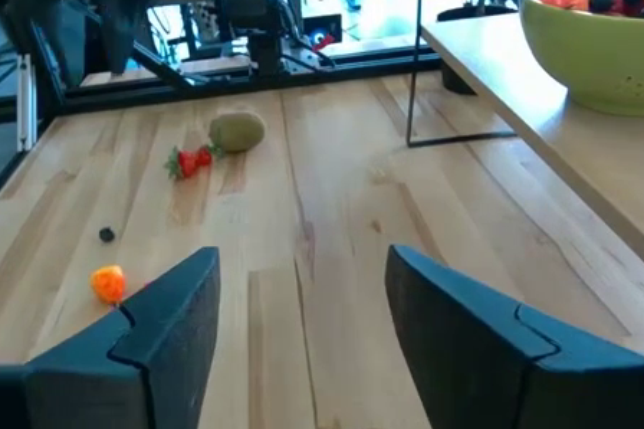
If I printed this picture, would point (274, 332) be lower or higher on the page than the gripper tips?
Lower
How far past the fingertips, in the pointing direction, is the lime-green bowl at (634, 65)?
About 0.160m
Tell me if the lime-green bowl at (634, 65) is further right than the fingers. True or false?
True
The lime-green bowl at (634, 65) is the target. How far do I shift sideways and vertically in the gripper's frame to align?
0.183m to the right, 0.033m up
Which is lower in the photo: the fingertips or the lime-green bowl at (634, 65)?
The fingertips
